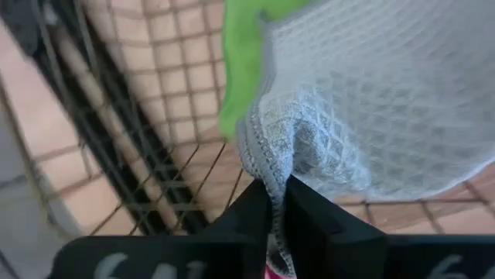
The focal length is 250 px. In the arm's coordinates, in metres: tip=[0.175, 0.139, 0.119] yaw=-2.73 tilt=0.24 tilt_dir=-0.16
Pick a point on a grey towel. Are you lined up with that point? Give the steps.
Grey towel: at (272, 174)
Where the gripper would land: (290, 132)
Offset right in the image ≈ 0.002 m
Offset up in the image ≈ 0.012 m, after correcting for the viewing angle (in raw pixels, the point is below the landing spot)
Image right, in the arm's axes = (cos(yaw), sin(yaw)) = (cos(-2.73), sin(-2.73)) = (-0.916, -0.400)
Image up, in the arm's axes = (-sin(yaw), cos(yaw)) = (0.400, -0.916)
Move = offset right × image right + offset up × image up = 0.002 × (-0.916, -0.400) + 0.012 × (0.400, -0.916) = (0.003, -0.012) m
New position = tip + move = (0.175, 0.139) + (0.003, -0.012) = (0.178, 0.127) m
Length of the move = √(0.003² + (-0.012)²) = 0.012 m
Lined up (within 0.02 m)? 0.012 < 0.02, so yes
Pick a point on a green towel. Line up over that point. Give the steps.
Green towel: at (244, 53)
Where the gripper would land: (290, 132)
Offset right in the image ≈ -0.039 m
Offset up in the image ≈ 0.070 m
Image right, in the arm's axes = (cos(yaw), sin(yaw)) = (cos(-2.73), sin(-2.73)) = (-0.916, -0.400)
Image up, in the arm's axes = (-sin(yaw), cos(yaw)) = (0.400, -0.916)
Move = offset right × image right + offset up × image up = -0.039 × (-0.916, -0.400) + 0.070 × (0.400, -0.916) = (0.064, -0.049) m
New position = tip + move = (0.175, 0.139) + (0.064, -0.049) = (0.239, 0.090) m
Length of the move = √(0.064² + (-0.049)²) = 0.081 m
Lined up already (within 0.02 m)? 0.081 ≥ 0.02, so no
